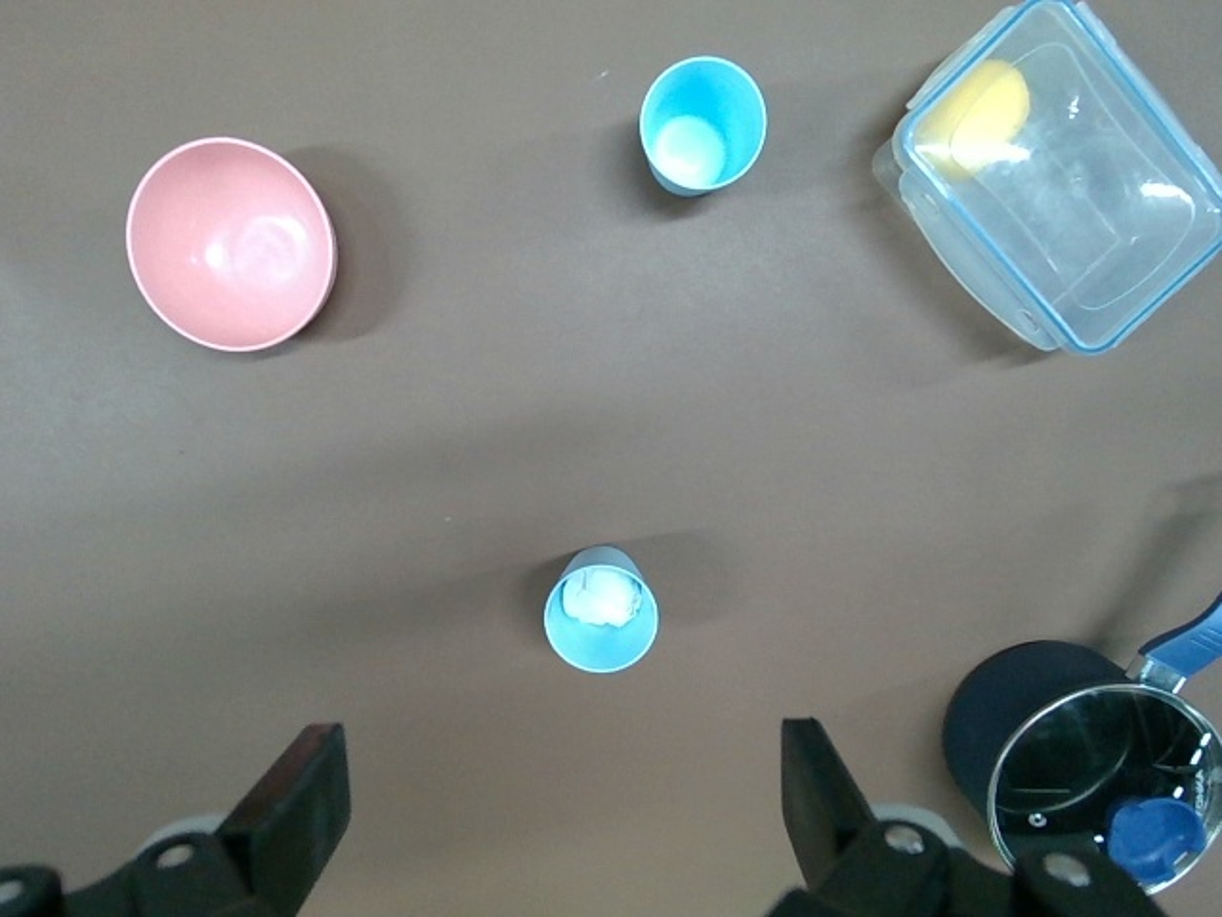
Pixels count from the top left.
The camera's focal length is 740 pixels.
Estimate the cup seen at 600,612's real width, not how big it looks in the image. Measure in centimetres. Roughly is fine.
The cup seen at 600,612: about 8 cm.

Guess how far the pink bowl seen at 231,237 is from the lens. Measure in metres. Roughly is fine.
Maybe 0.52 m.

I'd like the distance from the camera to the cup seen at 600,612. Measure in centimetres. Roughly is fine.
Looks like 55 cm.

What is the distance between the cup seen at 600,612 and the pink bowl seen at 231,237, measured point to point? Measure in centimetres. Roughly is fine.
Close to 38 cm.

